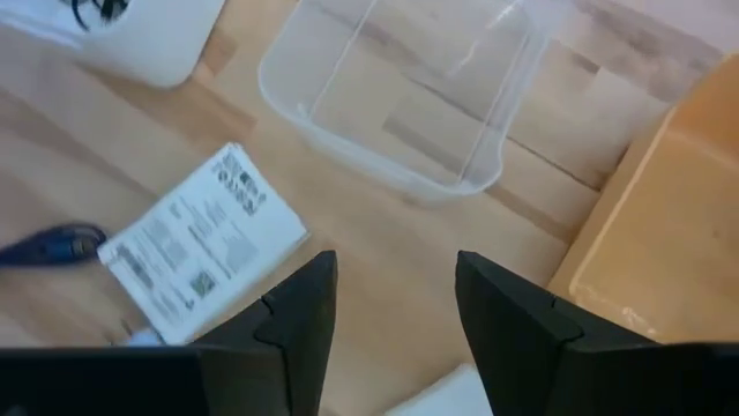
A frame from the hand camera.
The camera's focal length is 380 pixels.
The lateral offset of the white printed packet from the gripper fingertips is 10 centimeters left.
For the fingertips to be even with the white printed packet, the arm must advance 12 centimeters.
